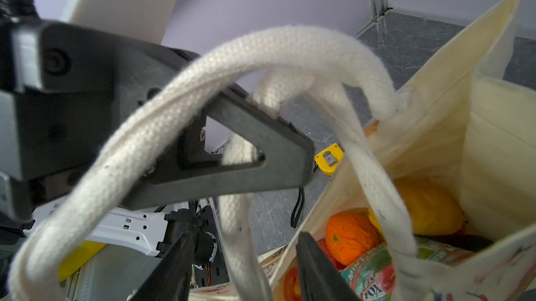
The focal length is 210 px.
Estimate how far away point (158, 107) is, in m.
0.066
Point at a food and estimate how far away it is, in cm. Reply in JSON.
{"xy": [350, 234], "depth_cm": 28.6}
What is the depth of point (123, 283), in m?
0.567
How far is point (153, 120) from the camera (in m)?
0.066
